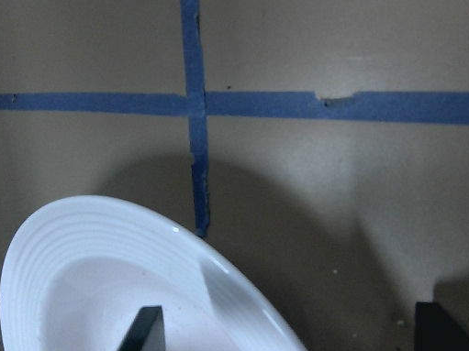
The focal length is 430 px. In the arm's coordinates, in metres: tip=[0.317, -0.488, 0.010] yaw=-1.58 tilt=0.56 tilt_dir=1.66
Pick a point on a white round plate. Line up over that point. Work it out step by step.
White round plate: pixel (89, 259)
Going straight down, the gripper lands at: (286, 314)
Gap right in the picture: about -0.093 m
Gap up in the picture: about 0.008 m
Picture right, in the arm's axes = (cos(yaw), sin(yaw)) = (cos(-1.58), sin(-1.58)) = (-0.009, -1.000)
Picture up, in the arm's axes = (-sin(yaw), cos(yaw)) = (1.000, -0.009)
Move = gap right * picture right + gap up * picture up = -0.093 * (-0.009, -1.000) + 0.008 * (1.000, -0.009) = (0.009, 0.093) m
Goal = tip + move = (0.317, -0.488) + (0.009, 0.093) = (0.326, -0.395) m
Length of the move = sqrt(0.009^2 + 0.093^2) = 0.093 m
Lined up before the move (within 0.02 m)? 0.093 >= 0.02, so no
